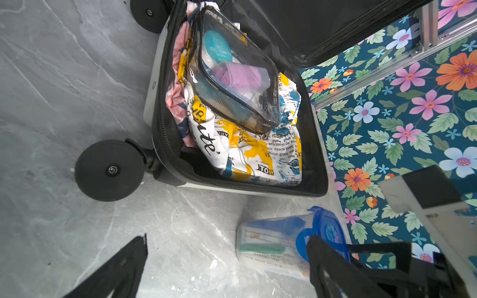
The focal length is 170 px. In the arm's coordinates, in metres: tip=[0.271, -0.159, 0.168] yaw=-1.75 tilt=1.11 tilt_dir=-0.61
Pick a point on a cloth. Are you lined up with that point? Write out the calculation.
Cloth: pixel (246, 158)
Spot straight below the gripper: (142, 247)
Offset right in the picture: about 0.112 m
Offset up in the picture: about 0.117 m
Picture right, in the arm's axes = (cos(yaw), sin(yaw)) = (cos(-1.75), sin(-1.75)) = (-0.178, -0.984)
Picture up, in the arm's axes = (-sin(yaw), cos(yaw)) = (0.984, -0.178)
Move = offset right * picture right + offset up * picture up = 0.112 * (-0.178, -0.984) + 0.117 * (0.984, -0.178) = (0.095, -0.131) m
New position = tip + move = (0.271, -0.159) + (0.095, -0.131) = (0.366, -0.290) m
Length of the move = sqrt(0.095^2 + (-0.131)^2) = 0.162 m
Lined up (within 0.02 m)? 0.162 >= 0.02, so no
